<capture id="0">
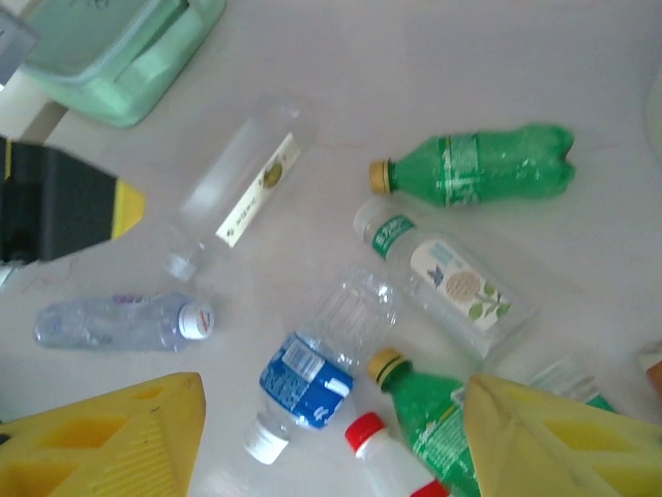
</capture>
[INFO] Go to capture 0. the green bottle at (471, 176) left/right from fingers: Right: 4.2 in.
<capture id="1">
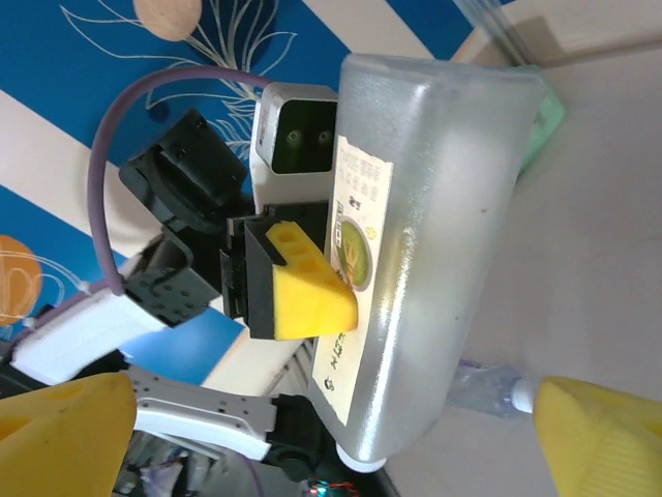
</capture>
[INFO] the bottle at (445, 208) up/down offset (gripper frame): Up: 1.0 in.
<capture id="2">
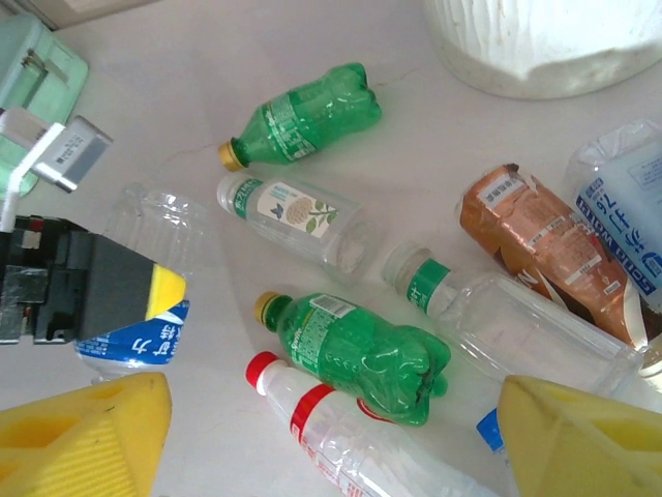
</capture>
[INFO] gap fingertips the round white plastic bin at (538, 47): 11.5 in.
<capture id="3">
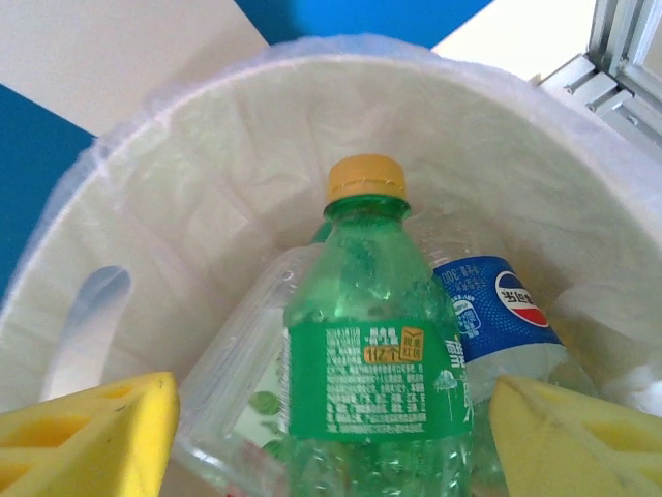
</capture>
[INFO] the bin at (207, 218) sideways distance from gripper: Left: 3.1 in.
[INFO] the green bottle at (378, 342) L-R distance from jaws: Right: 0.5 in.
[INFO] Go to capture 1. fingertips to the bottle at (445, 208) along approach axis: 2.2 in.
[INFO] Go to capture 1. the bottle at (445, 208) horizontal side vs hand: Right.
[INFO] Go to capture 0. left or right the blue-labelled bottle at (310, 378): Left.
